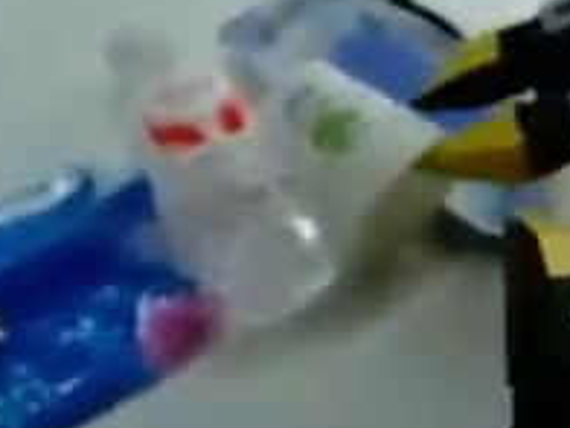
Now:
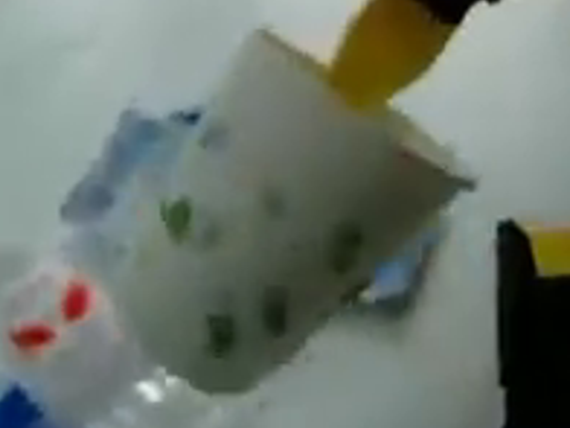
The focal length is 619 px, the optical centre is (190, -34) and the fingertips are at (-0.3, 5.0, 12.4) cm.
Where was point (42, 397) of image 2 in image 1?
[162, 195]
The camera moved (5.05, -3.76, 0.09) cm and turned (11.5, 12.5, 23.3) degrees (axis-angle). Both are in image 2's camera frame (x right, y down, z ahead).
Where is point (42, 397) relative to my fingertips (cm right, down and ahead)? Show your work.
Same point in image 1: (162, 195)
Lens distortion: too large to triangulate
Depth by eye ≈ 20.8 cm
Right of the camera ≈ -6.2 cm
Down from the camera ≈ 18.1 cm
From the fingertips = (right, down, depth) − fingertips = (-6.2, 18.1, 20.8) − (-0.3, 5.0, 12.4) = (-5.9, 13.1, 8.4) cm
Is that point where the fingertips would close? no
